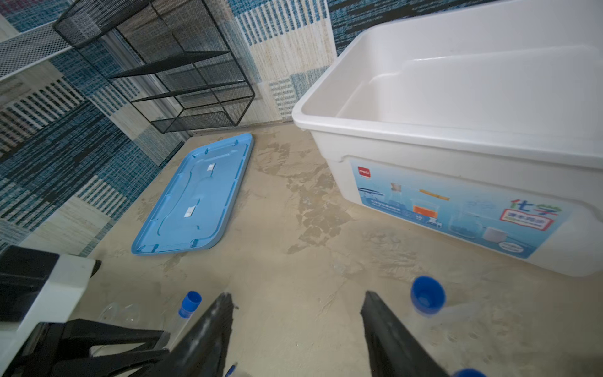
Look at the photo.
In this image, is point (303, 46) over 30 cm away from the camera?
Yes
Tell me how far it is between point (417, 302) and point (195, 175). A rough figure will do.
60 cm
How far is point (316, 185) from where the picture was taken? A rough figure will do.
41 cm
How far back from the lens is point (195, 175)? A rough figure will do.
59 cm
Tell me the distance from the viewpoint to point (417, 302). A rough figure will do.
11 cm
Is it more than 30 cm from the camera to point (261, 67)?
Yes
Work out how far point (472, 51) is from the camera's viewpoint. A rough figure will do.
28 cm
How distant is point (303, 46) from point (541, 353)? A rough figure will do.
56 cm
